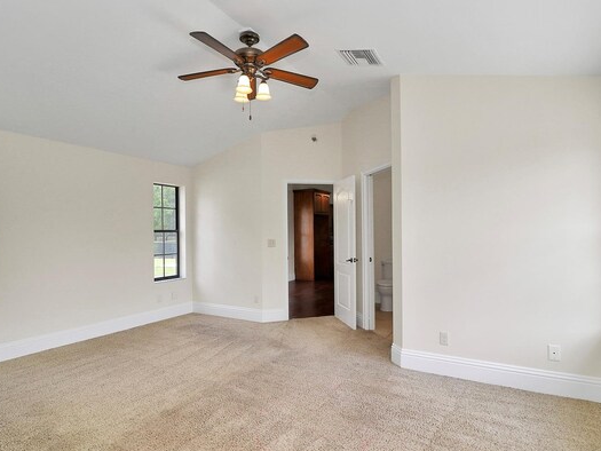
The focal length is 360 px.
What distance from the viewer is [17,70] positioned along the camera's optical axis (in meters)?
2.94

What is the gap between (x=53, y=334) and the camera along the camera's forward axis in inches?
160

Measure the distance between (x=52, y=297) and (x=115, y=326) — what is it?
90cm

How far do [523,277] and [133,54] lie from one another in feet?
12.5

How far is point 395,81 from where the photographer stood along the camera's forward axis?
347 cm

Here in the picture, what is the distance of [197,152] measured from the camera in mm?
5349

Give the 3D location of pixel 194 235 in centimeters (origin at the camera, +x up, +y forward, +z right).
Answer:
(-16, 583, -174)

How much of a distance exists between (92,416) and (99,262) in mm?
2434

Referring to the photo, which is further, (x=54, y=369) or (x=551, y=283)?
(x=54, y=369)

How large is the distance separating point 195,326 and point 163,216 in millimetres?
1810

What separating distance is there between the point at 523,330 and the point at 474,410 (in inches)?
32.8

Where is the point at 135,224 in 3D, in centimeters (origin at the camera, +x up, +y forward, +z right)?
(1, 504, -233)

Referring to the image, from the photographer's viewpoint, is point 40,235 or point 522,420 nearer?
point 522,420

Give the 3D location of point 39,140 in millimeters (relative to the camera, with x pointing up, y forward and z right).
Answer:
(955, 3973, -2921)

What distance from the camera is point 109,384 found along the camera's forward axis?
3.11 m

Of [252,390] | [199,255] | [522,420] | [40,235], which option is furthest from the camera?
[199,255]

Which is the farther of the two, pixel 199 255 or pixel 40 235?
pixel 199 255

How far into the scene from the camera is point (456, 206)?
3.21 m

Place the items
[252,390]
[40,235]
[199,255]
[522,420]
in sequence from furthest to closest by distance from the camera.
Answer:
[199,255], [40,235], [252,390], [522,420]

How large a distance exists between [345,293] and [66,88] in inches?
158

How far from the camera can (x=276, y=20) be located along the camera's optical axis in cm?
274

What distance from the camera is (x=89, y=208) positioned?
4.47 m

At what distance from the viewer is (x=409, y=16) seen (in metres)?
2.47
